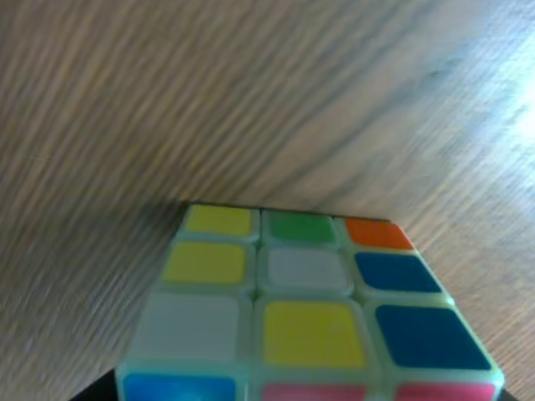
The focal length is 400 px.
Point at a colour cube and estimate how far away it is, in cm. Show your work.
Position in the image: (305, 342)
Endpoints: (138, 322), (465, 322)
Apparent size = 465 - 138 = 327 px
Real size: about 5.7 cm
Distance = focal length * real size / apparent size = 400 * 5.7 / 327 = 7.0 cm
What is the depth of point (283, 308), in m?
0.071
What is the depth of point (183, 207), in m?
0.106
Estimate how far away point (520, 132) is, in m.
0.102
